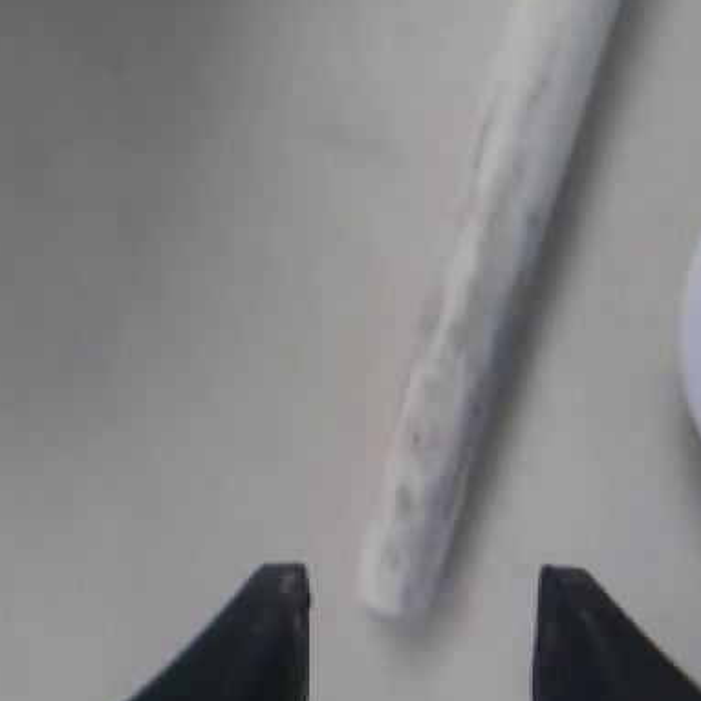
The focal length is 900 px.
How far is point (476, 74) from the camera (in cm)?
14.3
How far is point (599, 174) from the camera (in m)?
0.143
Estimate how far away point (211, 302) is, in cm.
17.1
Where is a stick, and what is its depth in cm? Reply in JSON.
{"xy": [557, 37], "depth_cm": 13.7}
